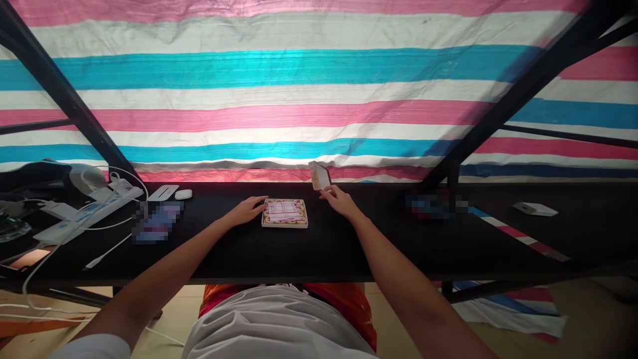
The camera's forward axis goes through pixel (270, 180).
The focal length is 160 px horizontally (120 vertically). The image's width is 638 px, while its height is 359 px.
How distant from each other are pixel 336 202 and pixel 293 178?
22.8cm

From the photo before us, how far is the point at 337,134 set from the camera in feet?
1.550

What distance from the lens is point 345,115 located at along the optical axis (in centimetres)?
42.4

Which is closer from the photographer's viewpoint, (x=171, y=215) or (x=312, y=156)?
(x=171, y=215)

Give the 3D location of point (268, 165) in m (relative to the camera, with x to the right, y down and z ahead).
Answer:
(-0.008, -0.070, 0.556)

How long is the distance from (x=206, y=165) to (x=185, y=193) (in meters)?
0.140

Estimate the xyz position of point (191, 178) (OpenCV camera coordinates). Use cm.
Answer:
(-30.8, -1.2, 61.5)

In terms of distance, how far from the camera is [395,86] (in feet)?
1.322

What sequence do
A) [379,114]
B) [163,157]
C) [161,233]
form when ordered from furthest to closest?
1. [163,157]
2. [379,114]
3. [161,233]

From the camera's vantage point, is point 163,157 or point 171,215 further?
point 163,157

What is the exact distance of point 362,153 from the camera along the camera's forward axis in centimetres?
51.4

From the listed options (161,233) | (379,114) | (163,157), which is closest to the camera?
(161,233)

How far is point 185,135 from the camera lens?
454 mm

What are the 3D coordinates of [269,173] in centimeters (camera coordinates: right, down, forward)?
(-0.6, -3.1, 59.0)

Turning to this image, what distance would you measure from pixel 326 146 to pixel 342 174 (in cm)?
16.5

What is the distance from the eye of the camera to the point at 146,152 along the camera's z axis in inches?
20.32

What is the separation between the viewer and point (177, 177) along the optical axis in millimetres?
608

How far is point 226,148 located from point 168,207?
0.294 meters

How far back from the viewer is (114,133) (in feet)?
1.536

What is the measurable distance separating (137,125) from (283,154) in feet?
1.407

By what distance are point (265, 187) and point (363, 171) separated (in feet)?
1.282

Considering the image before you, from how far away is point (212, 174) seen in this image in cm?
60.7

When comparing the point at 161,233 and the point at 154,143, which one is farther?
the point at 154,143
